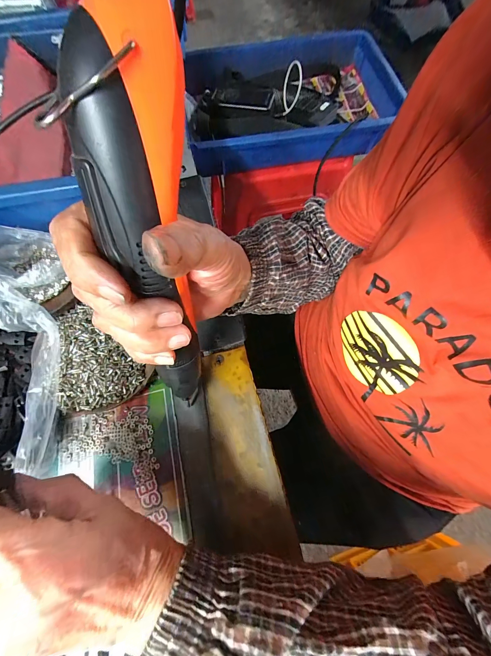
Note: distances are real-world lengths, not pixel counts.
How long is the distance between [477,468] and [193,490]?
216 millimetres

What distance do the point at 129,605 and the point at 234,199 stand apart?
0.60m

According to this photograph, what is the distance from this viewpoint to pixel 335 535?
13.47 inches

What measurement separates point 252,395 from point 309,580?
127 millimetres

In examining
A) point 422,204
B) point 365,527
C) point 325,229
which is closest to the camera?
point 422,204

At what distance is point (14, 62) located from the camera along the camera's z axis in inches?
12.41

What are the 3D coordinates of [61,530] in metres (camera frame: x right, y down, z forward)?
(-0.087, 0.096, 0.126)

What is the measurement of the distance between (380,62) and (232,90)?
11.47 inches

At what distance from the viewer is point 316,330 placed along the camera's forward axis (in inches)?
14.17

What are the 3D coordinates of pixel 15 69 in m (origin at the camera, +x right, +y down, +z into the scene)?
(-0.274, -0.307, 0.317)

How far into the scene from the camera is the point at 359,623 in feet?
0.48

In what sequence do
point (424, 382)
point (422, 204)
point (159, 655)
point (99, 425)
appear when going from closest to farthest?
point (159, 655) < point (422, 204) < point (424, 382) < point (99, 425)

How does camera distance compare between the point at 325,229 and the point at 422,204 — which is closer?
the point at 422,204

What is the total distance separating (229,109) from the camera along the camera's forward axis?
1.709 ft

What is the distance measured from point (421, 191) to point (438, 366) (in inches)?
5.03

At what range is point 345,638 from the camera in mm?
139

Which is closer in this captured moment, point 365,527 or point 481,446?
point 481,446

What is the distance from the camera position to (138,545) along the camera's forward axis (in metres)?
0.14

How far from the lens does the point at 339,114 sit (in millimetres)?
567

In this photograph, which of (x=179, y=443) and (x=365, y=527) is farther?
(x=365, y=527)

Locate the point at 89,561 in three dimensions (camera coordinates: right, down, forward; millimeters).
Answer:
(-72, 107, 123)

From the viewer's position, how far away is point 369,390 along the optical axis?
263 millimetres

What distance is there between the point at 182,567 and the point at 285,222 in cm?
28.3
